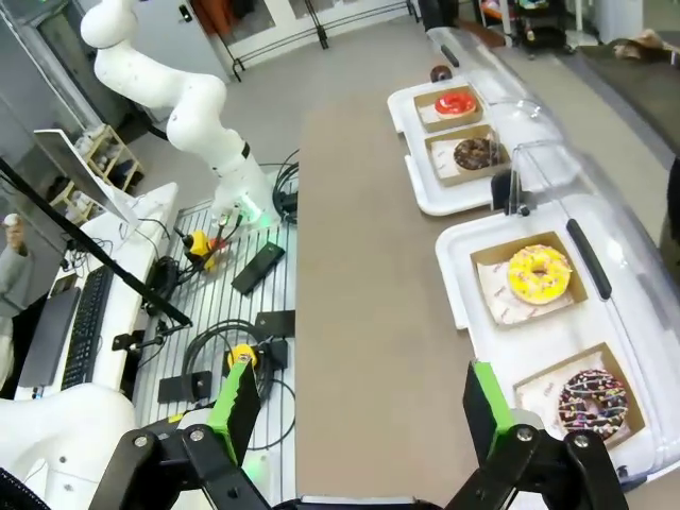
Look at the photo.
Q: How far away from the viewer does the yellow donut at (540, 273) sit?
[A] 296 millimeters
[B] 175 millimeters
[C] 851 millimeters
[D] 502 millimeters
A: [D] 502 millimeters
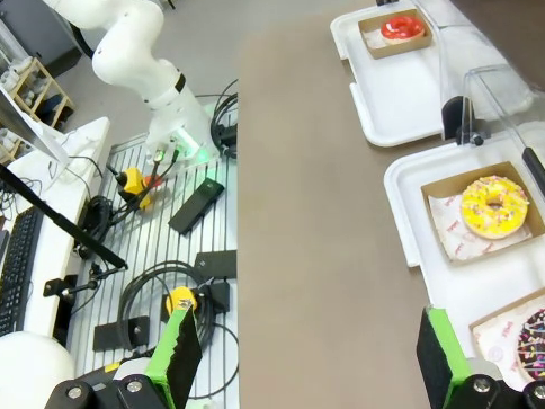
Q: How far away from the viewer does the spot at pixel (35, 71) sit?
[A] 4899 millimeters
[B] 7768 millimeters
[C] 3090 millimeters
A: [C] 3090 millimeters
